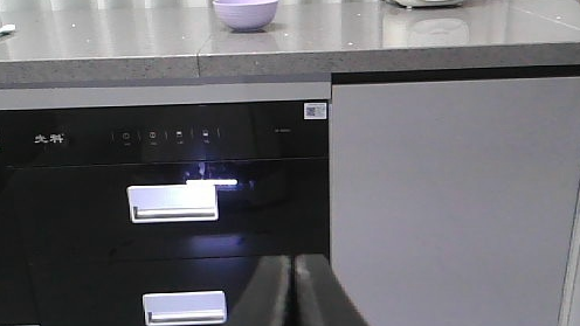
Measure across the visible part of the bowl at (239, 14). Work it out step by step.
True size: about 11.3 cm
Opposite edges: (216, 14), (274, 14)
Apparent size = 274 - 216 = 58 px
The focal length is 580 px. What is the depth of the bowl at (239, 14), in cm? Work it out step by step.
Depth = focal length * true size / apparent size = 580 * 11.3 / 58 = 113.0 cm
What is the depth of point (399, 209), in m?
1.09
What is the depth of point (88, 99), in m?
1.00
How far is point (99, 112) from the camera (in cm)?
101.4
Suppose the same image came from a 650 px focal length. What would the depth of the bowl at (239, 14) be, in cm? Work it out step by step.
Depth = focal length * true size / apparent size = 650 * 11.3 / 58 = 126.6 cm
